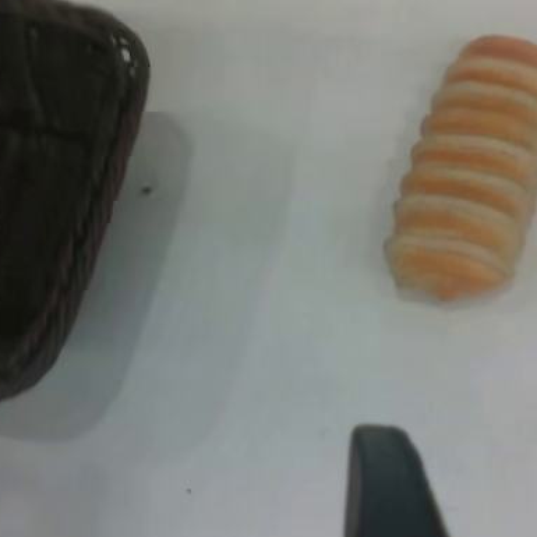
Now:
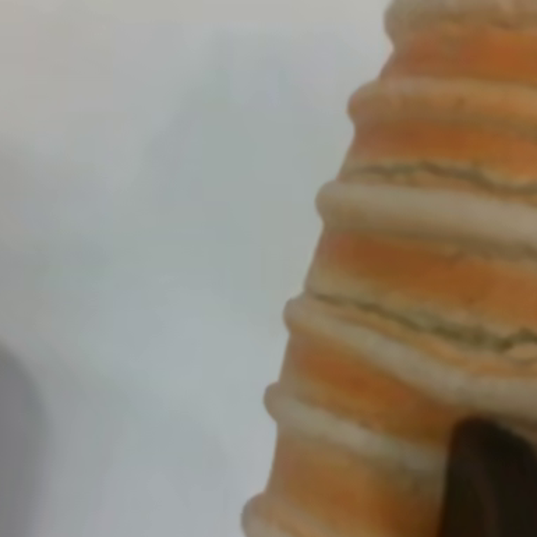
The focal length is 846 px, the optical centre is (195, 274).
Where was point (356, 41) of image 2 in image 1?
out of view
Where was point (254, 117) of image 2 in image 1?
[359, 4]
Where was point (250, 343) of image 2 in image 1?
[370, 121]
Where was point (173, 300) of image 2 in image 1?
[323, 104]
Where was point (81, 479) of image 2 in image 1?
[280, 203]
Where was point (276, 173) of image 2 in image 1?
[376, 31]
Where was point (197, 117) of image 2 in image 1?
[325, 7]
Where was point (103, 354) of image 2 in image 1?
[285, 138]
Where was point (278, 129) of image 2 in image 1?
[374, 8]
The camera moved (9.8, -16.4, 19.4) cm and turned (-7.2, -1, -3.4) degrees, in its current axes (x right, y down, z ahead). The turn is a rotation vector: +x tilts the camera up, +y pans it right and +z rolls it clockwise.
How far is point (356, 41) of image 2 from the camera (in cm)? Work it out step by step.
Same point in image 1: out of view, so can't triangulate
Depth ≈ 28.5 cm
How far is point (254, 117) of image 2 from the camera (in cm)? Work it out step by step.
Same point in image 1: (359, 4)
Lens distortion: small
Corrected for the turn = (359, 4) rotated by (7.2, 1, 3.4) degrees = (403, -108)
Shift in y = -108 − 117 = -225 px
Pixels from centre = -108 − 274 = -382 px
Depth = (focal length × move down − pixels from centre × move ahead) / shift = (846 × (-16.4) − (-382) × 19.4) / (-225) = (-13874.4 − (-7410.8)) / (-225) = -6463.6 / (-225) = 28.7 cm
